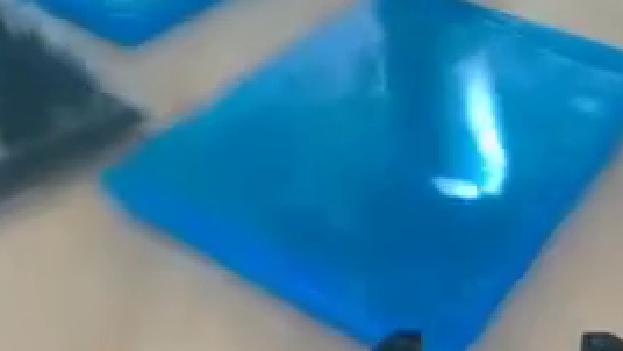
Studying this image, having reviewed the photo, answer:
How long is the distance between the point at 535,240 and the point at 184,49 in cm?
18.9

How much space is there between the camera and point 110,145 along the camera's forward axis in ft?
1.003

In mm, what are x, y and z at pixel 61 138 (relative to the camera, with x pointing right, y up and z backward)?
(-89, 12, -297)

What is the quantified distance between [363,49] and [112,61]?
0.362 feet

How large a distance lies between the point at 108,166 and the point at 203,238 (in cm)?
5.9

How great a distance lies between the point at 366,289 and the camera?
23.2 centimetres

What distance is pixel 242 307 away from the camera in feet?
0.780

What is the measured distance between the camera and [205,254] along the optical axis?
0.255m

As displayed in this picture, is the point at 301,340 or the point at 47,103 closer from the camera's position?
the point at 301,340

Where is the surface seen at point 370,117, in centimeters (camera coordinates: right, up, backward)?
(2.4, 2.2, -29.7)

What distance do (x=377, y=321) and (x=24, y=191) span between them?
143mm

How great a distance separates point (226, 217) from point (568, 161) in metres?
0.123

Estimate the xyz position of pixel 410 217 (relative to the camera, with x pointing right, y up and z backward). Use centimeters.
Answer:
(3.4, -1.4, -25.3)

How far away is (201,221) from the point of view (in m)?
0.262

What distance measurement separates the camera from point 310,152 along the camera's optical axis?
0.284m

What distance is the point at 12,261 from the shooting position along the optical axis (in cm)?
26.4

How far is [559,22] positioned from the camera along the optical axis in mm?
352

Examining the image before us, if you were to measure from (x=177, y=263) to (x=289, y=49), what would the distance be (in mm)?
123

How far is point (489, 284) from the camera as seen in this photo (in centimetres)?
22.8
